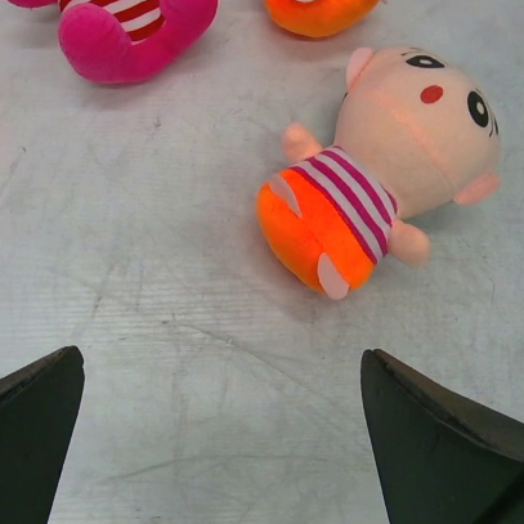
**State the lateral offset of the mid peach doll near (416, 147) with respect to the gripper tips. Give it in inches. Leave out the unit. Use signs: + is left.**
-4.1

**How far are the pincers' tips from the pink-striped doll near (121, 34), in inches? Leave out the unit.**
10.1

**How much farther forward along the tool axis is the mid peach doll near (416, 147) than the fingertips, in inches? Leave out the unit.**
6.9

